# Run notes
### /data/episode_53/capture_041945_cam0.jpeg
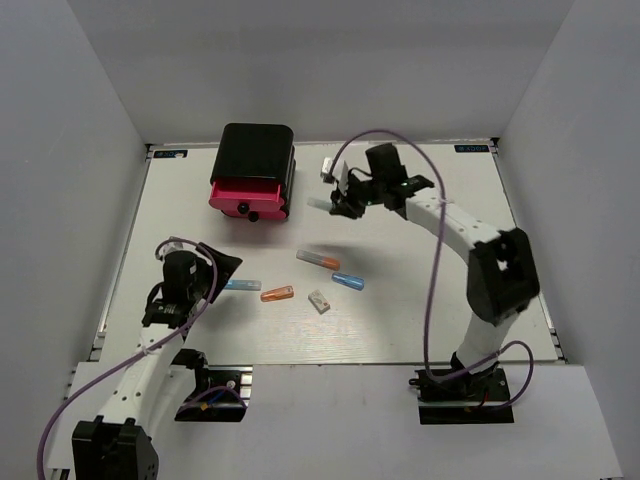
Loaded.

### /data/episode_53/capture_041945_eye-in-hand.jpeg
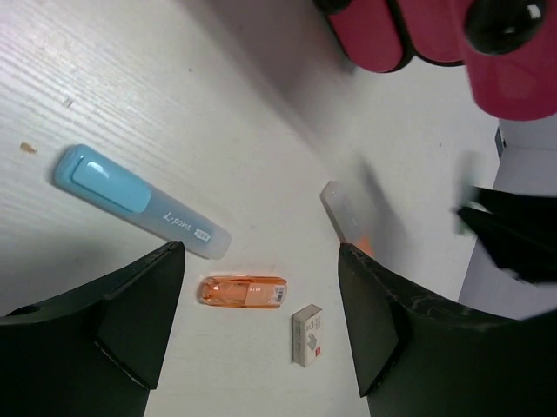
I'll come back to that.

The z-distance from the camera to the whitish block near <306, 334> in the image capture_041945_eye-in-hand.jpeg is 33.1cm.
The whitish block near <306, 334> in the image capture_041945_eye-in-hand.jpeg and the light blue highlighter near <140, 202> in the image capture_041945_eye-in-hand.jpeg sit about 21.6cm from each other.
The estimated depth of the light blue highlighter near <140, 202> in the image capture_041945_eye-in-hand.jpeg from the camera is 18.9cm.
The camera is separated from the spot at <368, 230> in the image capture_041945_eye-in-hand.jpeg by 41.3cm.
